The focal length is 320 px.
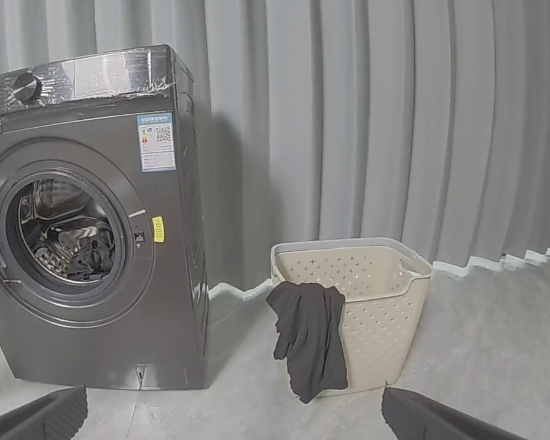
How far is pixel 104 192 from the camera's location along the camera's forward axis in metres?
0.60

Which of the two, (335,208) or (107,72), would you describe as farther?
(335,208)

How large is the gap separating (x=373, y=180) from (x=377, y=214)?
141 mm

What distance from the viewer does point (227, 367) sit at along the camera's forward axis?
0.90m

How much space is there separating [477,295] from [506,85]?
0.95 m

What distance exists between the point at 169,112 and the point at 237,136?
0.57m

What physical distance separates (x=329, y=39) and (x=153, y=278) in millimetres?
1016

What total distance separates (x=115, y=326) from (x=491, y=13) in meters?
1.80

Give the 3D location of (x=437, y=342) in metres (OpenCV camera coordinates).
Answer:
(0.566, 0.410, 1.005)

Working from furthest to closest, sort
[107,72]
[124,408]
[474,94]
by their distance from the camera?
[474,94] > [124,408] > [107,72]

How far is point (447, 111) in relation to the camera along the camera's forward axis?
1.22 m

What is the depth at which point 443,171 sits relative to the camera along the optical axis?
1.30m

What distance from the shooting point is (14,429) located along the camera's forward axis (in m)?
0.05

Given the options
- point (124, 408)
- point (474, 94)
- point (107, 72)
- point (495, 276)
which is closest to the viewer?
point (107, 72)

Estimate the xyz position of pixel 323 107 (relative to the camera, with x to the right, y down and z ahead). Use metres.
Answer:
(0.188, -0.423, 1.174)

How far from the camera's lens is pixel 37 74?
19.54 inches

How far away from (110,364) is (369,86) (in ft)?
4.22

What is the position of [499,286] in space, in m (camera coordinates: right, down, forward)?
(1.072, 0.299, 1.351)

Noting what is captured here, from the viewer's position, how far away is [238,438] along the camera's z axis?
664 mm

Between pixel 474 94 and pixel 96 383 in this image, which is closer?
pixel 96 383

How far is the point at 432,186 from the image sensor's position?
1.33 meters

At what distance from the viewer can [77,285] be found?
2.316 feet

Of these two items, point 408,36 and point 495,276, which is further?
point 495,276
